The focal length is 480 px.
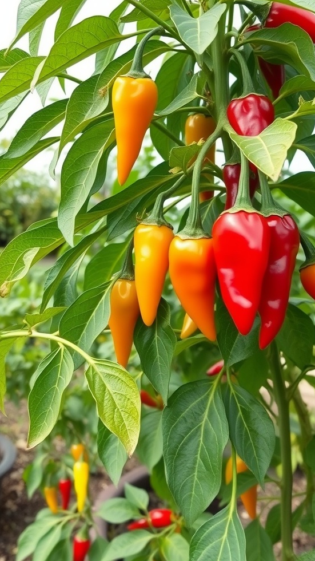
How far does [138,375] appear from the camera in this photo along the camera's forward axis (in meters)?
0.66

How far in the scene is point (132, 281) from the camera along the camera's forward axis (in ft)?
1.46

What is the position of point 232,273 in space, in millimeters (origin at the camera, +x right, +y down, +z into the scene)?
(55, -5, 350)

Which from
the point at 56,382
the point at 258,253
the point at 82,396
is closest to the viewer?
the point at 258,253

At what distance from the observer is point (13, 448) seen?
4.81ft

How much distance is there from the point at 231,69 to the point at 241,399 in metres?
0.37

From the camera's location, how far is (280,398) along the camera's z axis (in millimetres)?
574

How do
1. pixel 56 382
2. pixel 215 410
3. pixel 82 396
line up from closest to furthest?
pixel 56 382 → pixel 215 410 → pixel 82 396

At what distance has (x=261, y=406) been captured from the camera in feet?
1.59

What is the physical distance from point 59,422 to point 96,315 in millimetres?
817

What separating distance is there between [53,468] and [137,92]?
1068mm

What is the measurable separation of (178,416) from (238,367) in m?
0.13

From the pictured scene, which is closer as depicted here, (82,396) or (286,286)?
(286,286)

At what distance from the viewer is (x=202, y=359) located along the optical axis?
2.59 ft

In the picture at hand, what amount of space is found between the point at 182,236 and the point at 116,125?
0.10 meters

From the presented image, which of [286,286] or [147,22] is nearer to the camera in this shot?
[286,286]

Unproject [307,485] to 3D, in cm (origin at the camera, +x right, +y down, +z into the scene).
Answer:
(23, 32, 75)

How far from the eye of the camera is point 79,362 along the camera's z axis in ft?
1.49

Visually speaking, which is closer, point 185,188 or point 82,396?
point 185,188

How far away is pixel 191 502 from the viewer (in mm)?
436

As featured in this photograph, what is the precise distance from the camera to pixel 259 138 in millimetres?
310

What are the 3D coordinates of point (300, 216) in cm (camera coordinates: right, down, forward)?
(37, -17, 123)

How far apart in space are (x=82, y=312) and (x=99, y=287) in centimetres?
3
